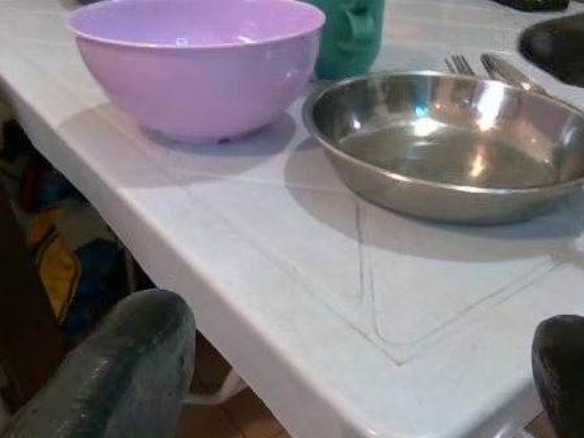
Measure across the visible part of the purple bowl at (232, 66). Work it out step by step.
True size ≈ 12.0 cm
Edge pixels: (87, 66), (312, 66)
Apparent size = 312 - 87 = 225 px
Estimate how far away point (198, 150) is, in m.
0.313
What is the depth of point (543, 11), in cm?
70.6
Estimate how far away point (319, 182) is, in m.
0.287
